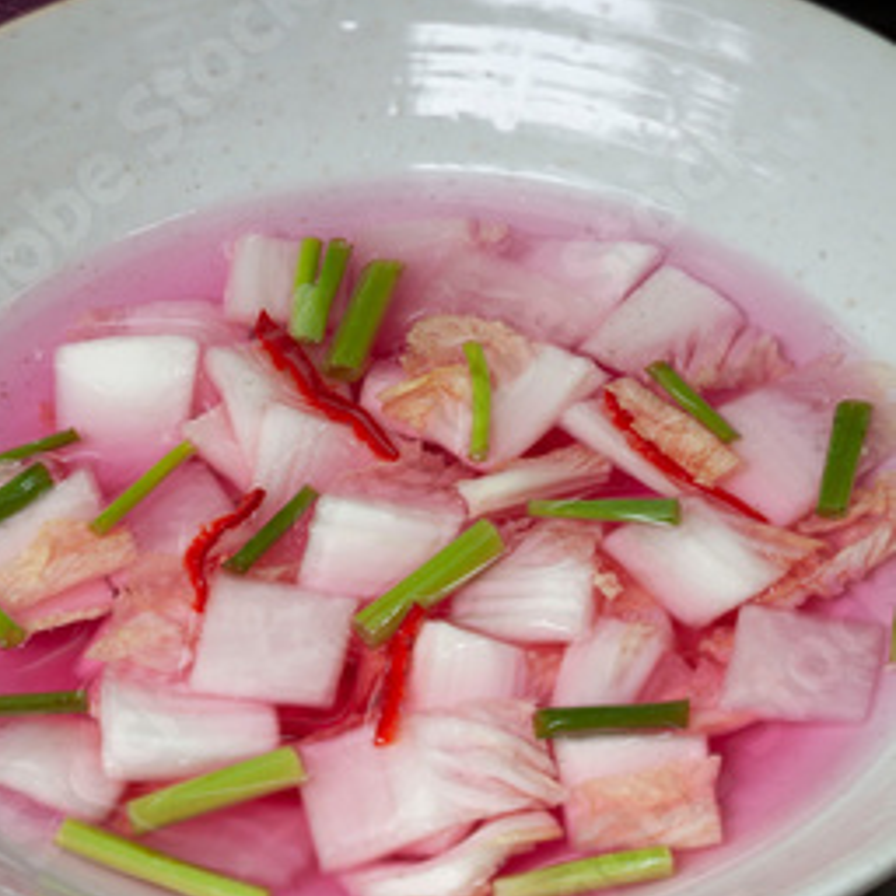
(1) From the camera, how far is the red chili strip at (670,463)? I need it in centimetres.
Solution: 55.2 centimetres
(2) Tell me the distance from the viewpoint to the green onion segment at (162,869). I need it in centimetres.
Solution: 48.5 centimetres
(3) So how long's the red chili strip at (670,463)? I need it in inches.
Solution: 1.4 inches
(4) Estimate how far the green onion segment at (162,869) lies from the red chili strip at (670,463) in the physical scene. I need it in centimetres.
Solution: 12.6 centimetres
